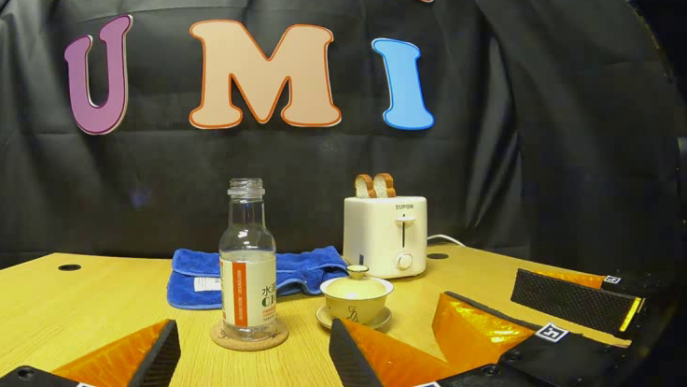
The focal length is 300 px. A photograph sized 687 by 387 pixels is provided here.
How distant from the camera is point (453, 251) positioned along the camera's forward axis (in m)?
0.716

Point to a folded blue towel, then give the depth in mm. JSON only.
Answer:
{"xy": [302, 270], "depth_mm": 461}

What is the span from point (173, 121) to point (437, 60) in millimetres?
754

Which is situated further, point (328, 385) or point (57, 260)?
point (57, 260)

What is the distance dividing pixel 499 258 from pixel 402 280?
290mm

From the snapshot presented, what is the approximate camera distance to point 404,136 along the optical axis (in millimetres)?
759

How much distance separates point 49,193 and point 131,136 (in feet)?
0.952

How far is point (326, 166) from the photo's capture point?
0.716 m

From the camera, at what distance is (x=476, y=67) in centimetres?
80.3

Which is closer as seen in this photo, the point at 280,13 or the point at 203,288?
the point at 203,288

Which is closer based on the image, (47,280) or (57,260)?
(47,280)

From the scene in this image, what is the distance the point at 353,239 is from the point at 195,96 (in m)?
0.504

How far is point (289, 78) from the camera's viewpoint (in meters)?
0.661

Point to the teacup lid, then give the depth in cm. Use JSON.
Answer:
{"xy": [357, 284], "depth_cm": 33.5}

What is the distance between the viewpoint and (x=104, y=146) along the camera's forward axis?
52.7cm

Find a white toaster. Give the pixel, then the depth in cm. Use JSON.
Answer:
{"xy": [385, 235], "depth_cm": 51.3}

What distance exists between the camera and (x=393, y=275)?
1.680 feet

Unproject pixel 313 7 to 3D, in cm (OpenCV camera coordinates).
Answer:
(-4.0, -58.2, 68.1)

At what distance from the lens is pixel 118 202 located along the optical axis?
0.550 meters

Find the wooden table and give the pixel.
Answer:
[4,320]

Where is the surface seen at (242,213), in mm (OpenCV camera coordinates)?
(-104, 24, 294)

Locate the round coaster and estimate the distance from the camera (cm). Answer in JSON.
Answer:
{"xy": [250, 344], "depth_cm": 26.9}
